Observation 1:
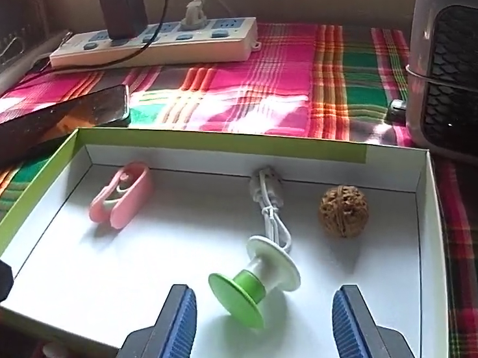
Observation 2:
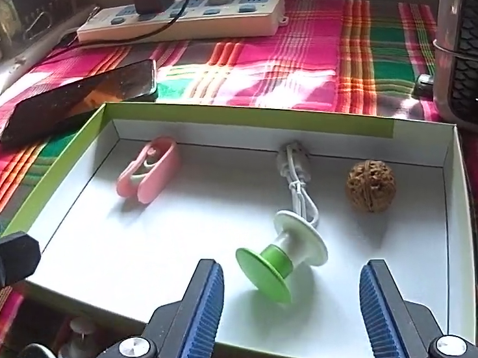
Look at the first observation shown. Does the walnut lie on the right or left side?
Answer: Right
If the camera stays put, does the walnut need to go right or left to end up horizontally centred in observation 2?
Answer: Left
